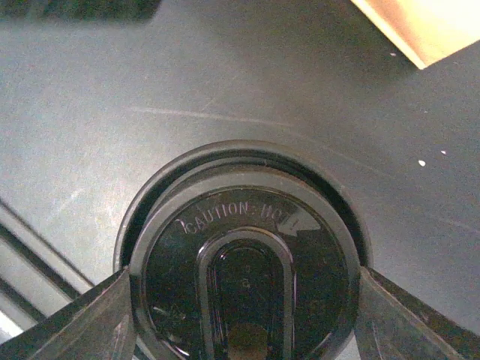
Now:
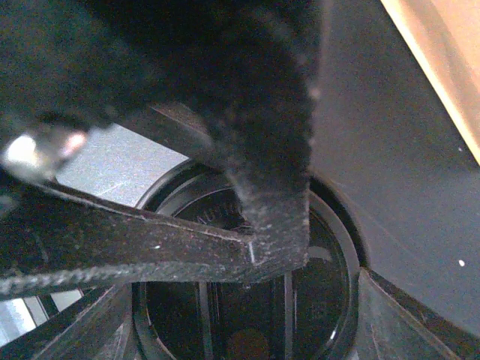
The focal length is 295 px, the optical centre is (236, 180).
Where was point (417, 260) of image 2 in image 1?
[382, 173]
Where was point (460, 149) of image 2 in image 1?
[393, 54]
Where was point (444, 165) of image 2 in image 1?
[384, 75]
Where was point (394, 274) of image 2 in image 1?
[365, 192]
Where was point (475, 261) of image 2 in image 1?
[435, 157]
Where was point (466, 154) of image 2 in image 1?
[401, 57]
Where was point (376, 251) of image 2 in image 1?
[342, 177]
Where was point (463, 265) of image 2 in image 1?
[423, 164]
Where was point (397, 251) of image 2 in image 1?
[362, 171]
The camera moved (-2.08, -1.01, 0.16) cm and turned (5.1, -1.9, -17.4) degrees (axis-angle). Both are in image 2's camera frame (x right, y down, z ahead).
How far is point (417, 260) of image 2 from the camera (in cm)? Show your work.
Match in image 1: (382, 173)
Lens distortion: small
Without the rotation = (382, 173) rotated by (-5.1, 1.9, 17.4) degrees = (387, 246)
Disparity in x = 387 - 417 = -30 px
Pixels from centre = 387 - 236 = 151 px
Depth = (focal length * move right - pixels from centre * move ahead) / disparity = (295 * (-2.08) - 151 * 0.16) / (-30) = (-613.6 - 24.16) / (-30) = -637.76 / (-30) = 21.3 cm
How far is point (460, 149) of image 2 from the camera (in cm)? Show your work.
Match in image 1: (393, 54)
Lens distortion: small
Without the rotation = (393, 54) rotated by (-5.1, 1.9, 17.4) degrees = (428, 134)
Disparity in x = 428 - 460 = -32 px
Pixels from centre = 428 - 236 = 192 px
Depth = (focal length * move right - pixels from centre * move ahead) / disparity = (295 * (-2.08) - 192 * 0.16) / (-32) = (-613.6 - 30.72) / (-32) = -644.32 / (-32) = 20.1 cm
